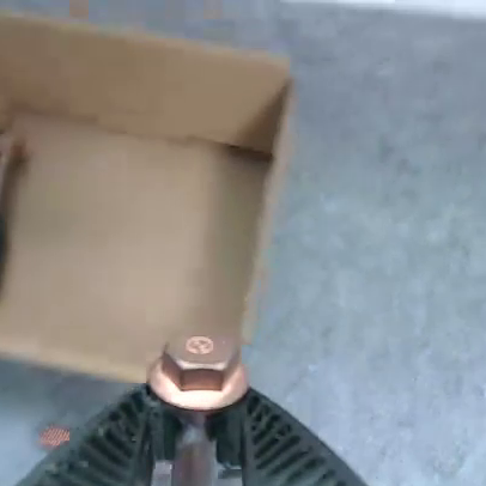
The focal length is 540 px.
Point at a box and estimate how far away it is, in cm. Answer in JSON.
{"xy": [146, 184], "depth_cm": 28.0}
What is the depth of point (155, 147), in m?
0.284
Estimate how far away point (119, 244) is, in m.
0.274
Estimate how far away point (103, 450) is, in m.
0.096
